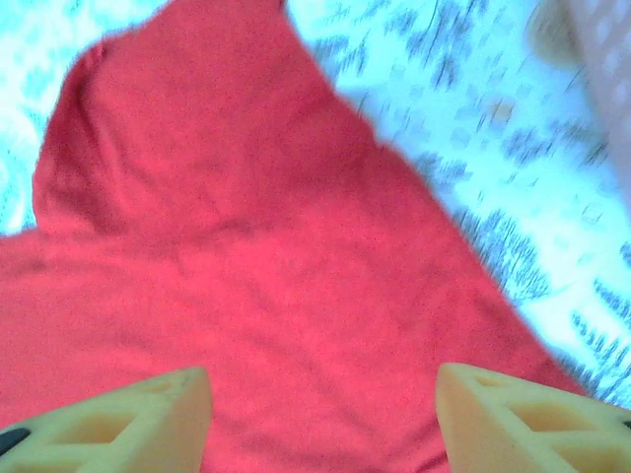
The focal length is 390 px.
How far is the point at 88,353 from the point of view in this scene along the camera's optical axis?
22.5 centimetres

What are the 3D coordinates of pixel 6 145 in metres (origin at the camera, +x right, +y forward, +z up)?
(-0.210, 0.257, 0.061)

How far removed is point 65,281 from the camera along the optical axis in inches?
9.23

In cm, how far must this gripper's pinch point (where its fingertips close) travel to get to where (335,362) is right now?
10.5

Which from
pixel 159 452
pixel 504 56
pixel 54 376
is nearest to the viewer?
pixel 159 452

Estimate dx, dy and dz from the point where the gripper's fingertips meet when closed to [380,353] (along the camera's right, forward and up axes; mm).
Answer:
(29, 97, -22)

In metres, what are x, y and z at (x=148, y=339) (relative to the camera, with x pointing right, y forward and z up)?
(-0.097, 0.218, -0.059)

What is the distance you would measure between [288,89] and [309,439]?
18.7 cm

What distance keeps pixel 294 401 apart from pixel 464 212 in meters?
0.129

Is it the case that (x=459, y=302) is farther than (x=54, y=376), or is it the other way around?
(x=54, y=376)

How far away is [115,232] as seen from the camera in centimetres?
23.0

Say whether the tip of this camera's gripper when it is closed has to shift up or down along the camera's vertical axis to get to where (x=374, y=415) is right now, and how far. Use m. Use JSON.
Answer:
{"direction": "down", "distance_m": 0.052}

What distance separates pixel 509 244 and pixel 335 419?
0.396ft

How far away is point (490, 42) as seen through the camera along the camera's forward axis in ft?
0.643

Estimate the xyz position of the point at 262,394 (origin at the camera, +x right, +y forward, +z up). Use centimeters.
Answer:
(-2.9, 20.1, -8.3)

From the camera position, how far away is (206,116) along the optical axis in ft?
0.742

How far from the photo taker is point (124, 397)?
74mm

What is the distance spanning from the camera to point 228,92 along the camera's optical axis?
0.225 metres

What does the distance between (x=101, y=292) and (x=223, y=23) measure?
178 millimetres

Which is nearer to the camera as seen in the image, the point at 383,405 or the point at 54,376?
the point at 383,405

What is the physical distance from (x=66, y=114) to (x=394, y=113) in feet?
0.640

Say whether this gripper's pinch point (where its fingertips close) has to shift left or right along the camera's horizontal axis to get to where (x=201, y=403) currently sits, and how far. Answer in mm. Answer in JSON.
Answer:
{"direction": "left", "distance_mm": 28}

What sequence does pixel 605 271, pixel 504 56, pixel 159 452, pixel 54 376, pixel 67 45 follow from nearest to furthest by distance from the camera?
pixel 159 452
pixel 605 271
pixel 504 56
pixel 54 376
pixel 67 45

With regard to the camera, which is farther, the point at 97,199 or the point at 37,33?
the point at 37,33

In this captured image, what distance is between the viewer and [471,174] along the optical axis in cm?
19.1

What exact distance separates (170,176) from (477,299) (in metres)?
0.182

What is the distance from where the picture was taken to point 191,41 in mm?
234
